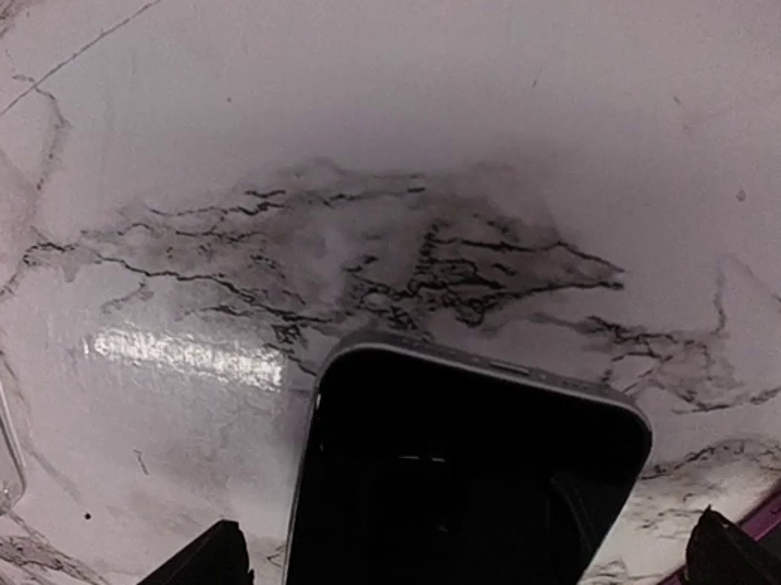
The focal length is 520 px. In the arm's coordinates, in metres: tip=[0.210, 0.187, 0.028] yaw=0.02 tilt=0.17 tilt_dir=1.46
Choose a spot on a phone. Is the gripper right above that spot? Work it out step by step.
Phone: at (468, 479)
Where the gripper would land: (467, 512)
Offset right in the image: about 0.000 m
Offset up in the image: about 0.009 m
Image right, in the arm's axes = (cos(yaw), sin(yaw)) = (cos(0.02), sin(0.02)) = (1.000, 0.020)
Image up, in the arm's axes = (-sin(yaw), cos(yaw)) = (-0.020, 1.000)
Move = offset right * image right + offset up * image up = 0.000 * (1.000, 0.020) + 0.009 * (-0.020, 1.000) = (0.000, 0.009) m
Target = tip + move = (0.210, 0.187) + (0.000, 0.009) = (0.210, 0.196) m
Distance to move = sqrt(0.000^2 + 0.009^2) = 0.009 m
Lined up (within 0.02 m)? 0.009 < 0.02, so yes
